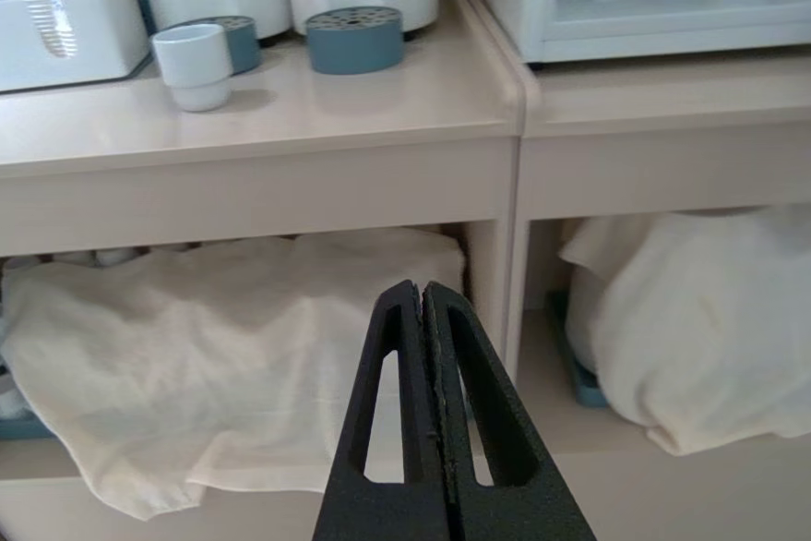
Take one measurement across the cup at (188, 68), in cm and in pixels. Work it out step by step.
Actual size ≈ 7.2 cm
Edges: (161, 74), (230, 61)
Apparent size = sqrt((230 - 161)^2 + (74 - 61)^2) = 70 px
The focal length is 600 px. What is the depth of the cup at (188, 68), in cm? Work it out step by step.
Distance from the camera = focal length * actual size / apparent size = 600 * 7.2 / 70 = 61.7 cm
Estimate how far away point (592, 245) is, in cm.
82.5
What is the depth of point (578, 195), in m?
0.602
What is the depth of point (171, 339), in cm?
86.2
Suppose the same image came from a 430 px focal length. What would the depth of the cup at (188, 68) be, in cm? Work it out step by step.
Distance from the camera = focal length * actual size / apparent size = 430 * 7.2 / 70 = 44.2 cm
